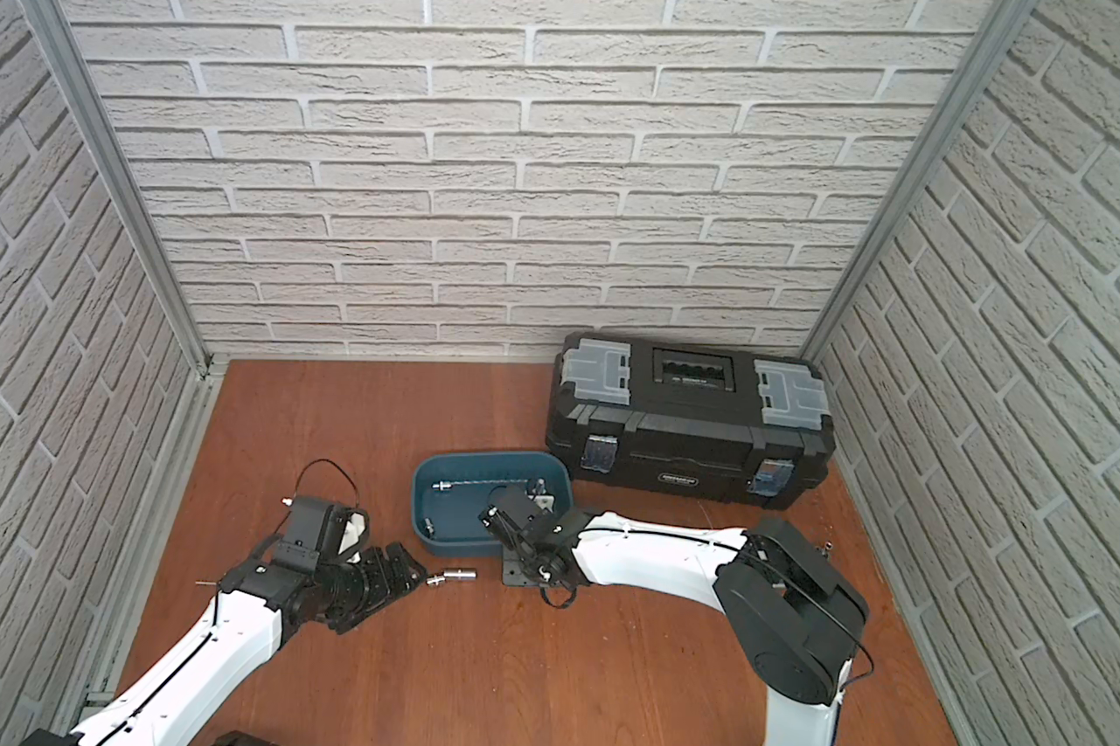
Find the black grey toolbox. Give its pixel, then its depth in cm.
(760, 415), 91.8 cm
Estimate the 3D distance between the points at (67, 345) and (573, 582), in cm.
73.4
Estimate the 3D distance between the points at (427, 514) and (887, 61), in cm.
90.0
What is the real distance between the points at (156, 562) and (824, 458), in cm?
99.9
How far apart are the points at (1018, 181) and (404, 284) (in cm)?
87.4
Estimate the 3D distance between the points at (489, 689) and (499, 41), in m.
0.856
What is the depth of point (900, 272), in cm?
100.0
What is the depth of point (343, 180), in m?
0.983
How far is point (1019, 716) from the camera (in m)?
0.782
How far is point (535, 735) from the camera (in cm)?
81.4
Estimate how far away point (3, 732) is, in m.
0.758
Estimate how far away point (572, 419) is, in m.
0.930
